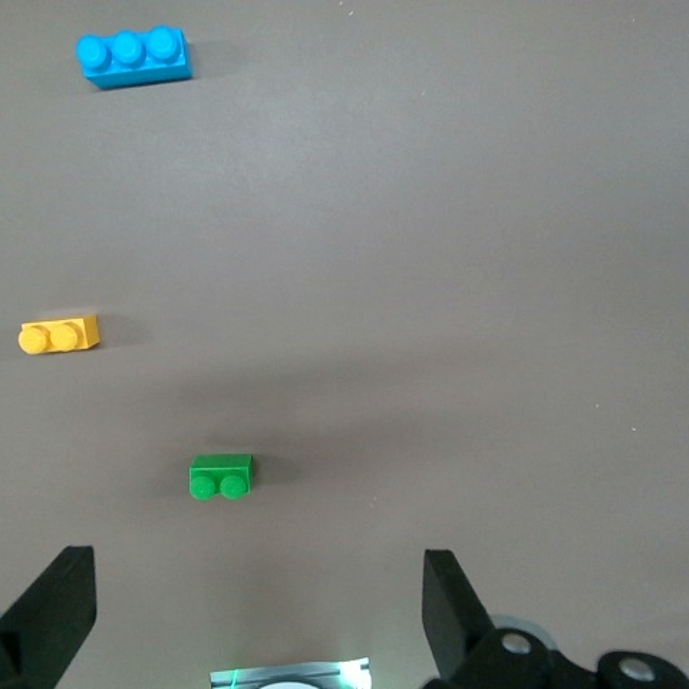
An arrow drawn on the photo from the green brick near (224,474) to the yellow block near (68,333) points which way horizontally, left or right? -> left
In photo terms, if a rope tied to the yellow block near (68,333) is pulled leftwards, does the yellow block near (68,333) move away from the centre or toward the centre? -> away from the centre
Zoomed in at the top of this image and scrolling down, which of the yellow block near (68,333) or the green brick near (224,474) comes into view first? -> the yellow block
